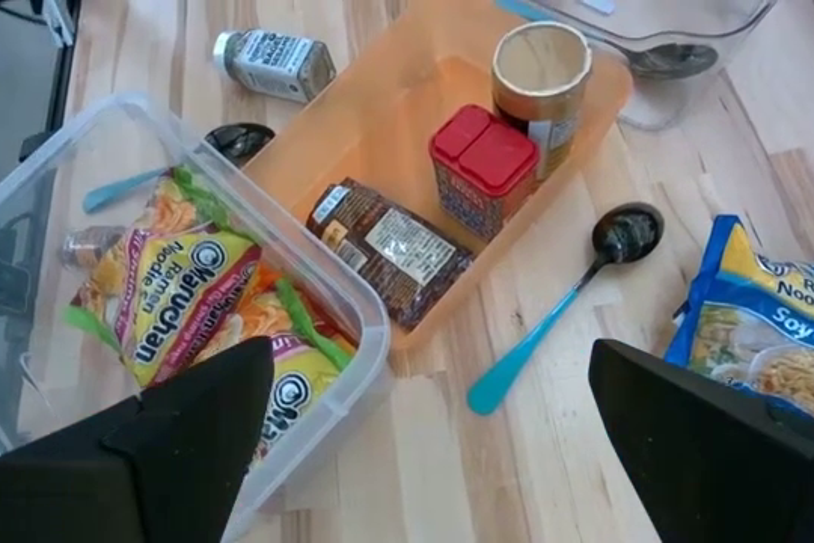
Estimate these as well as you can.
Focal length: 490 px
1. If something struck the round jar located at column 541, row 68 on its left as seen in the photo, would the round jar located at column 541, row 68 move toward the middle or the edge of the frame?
The edge
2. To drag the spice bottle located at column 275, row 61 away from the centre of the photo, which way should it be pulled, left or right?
Left
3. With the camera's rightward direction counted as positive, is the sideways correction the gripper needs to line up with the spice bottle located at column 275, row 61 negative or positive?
Negative
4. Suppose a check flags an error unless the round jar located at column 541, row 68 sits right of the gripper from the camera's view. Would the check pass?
Yes
